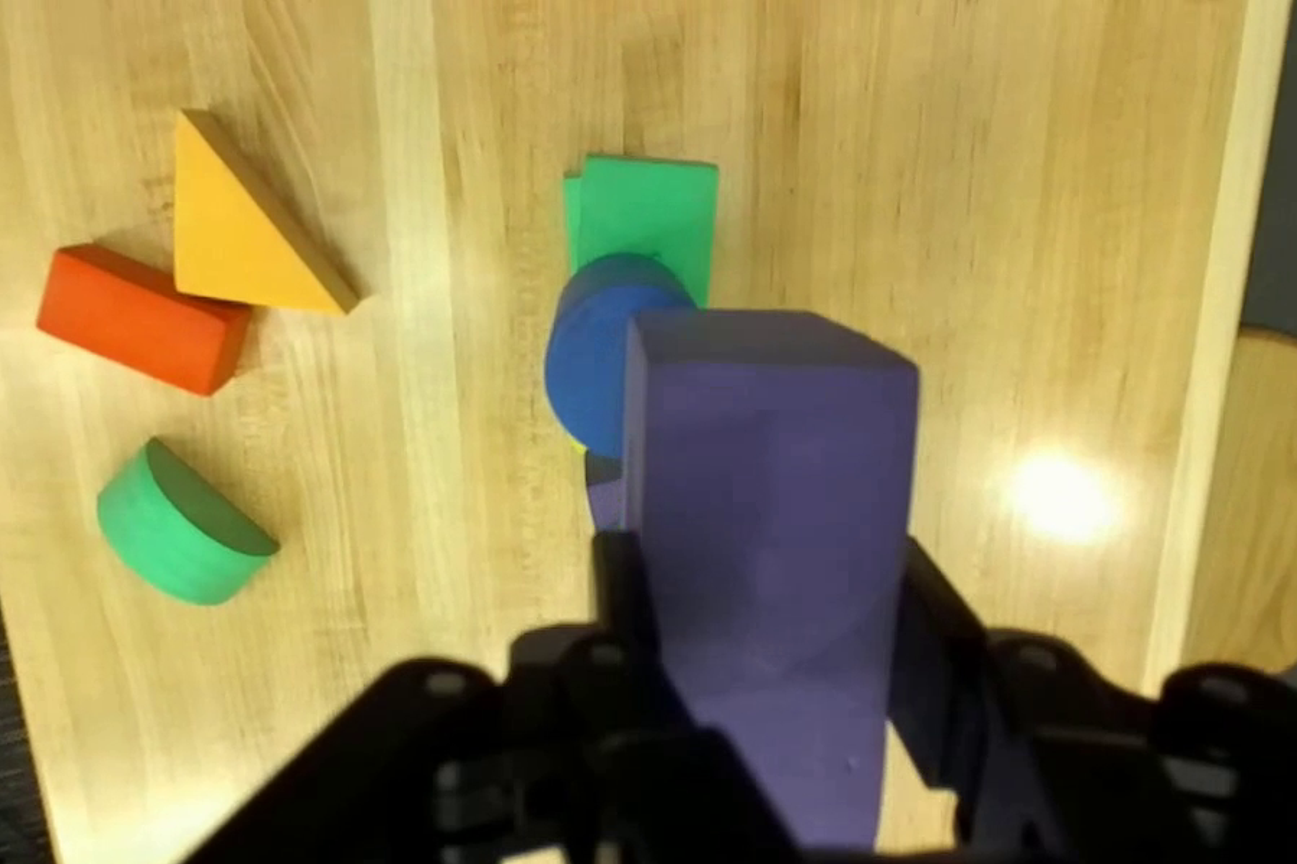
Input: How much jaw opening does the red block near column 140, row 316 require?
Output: About 0.044 meters
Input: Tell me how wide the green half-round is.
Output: About 0.052 meters
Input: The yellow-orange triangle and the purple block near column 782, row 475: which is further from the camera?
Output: The yellow-orange triangle
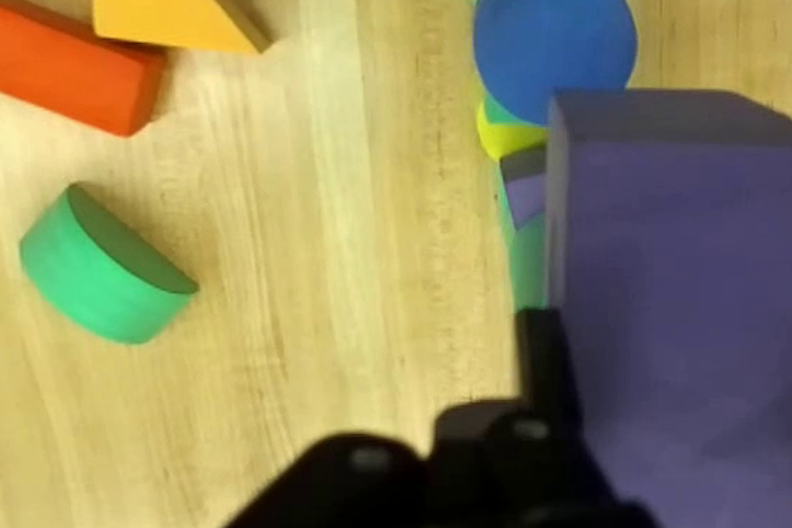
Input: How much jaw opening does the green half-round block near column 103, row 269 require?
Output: About 0.051 meters
